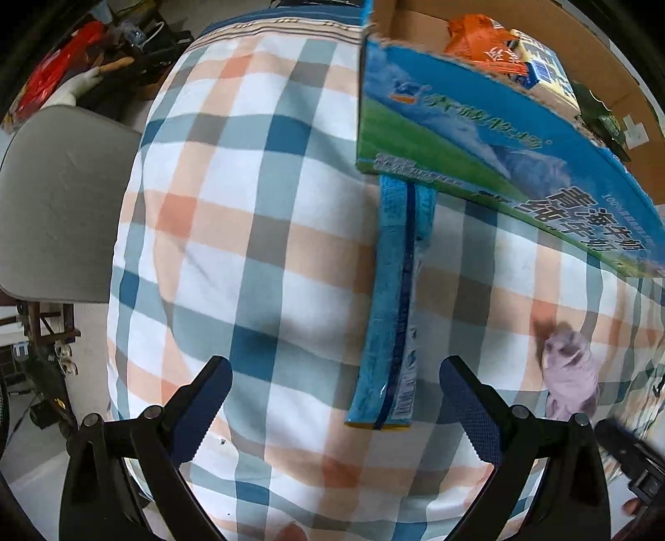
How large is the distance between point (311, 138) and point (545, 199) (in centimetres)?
15.3

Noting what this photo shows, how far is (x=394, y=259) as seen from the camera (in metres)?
0.142

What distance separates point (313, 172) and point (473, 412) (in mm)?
151

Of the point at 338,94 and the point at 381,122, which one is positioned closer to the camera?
the point at 381,122

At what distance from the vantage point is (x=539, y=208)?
11.9 centimetres

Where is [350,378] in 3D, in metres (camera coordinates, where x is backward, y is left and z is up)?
(-0.146, -0.010, -0.058)

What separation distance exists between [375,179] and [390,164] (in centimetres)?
2.1

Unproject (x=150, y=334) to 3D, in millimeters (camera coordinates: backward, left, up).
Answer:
(-152, 137, -39)

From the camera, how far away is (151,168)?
0.504ft

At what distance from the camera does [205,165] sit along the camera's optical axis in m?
0.151

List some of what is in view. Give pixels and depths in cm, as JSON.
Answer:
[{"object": "blue packet", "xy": [395, 300], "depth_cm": 14.1}]

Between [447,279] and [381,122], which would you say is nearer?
[381,122]

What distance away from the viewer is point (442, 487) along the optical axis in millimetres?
143

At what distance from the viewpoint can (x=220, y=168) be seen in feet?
0.495

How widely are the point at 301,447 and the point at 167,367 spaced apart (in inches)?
4.37

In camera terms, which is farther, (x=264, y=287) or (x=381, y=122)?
(x=264, y=287)

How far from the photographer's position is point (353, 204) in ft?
0.487

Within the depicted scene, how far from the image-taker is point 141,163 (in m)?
0.160
